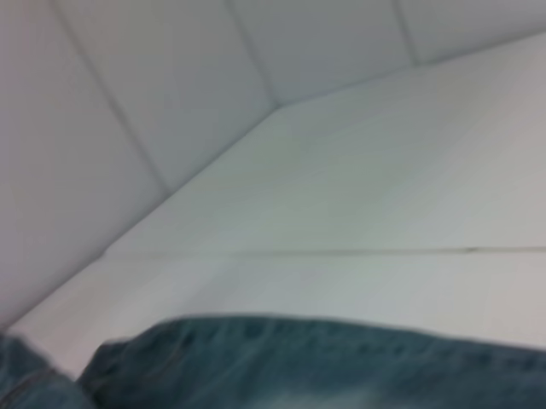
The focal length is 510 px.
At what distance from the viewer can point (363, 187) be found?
0.658m

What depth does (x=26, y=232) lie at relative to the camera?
2.804ft

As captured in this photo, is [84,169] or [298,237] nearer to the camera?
[298,237]

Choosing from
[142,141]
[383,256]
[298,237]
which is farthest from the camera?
[142,141]

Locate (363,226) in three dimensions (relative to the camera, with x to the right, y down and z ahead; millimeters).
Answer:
(94, 23, 570)

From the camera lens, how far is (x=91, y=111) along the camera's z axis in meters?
0.934

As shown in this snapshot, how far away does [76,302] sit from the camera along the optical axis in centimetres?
80.0

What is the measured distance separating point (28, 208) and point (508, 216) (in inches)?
28.80

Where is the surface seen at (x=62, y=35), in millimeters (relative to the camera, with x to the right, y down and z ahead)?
(-372, -294, 899)

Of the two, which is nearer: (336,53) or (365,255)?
(365,255)

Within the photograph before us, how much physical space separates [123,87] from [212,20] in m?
0.271

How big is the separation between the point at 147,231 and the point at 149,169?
0.143 metres

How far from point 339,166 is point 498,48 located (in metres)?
0.357

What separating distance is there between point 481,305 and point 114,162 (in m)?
0.754

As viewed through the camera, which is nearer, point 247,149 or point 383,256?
point 383,256

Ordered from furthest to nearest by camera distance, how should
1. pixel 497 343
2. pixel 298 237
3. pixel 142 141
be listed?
pixel 142 141 → pixel 298 237 → pixel 497 343

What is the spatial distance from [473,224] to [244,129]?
0.779 metres

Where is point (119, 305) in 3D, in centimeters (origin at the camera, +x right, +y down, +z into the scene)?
(-21.8, 13.7, 71.2)

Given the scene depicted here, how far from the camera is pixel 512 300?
37.2 centimetres

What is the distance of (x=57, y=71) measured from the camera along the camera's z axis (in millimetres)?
892

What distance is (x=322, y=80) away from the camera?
1143 mm

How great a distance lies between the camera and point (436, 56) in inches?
38.02

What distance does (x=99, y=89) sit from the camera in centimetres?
94.4
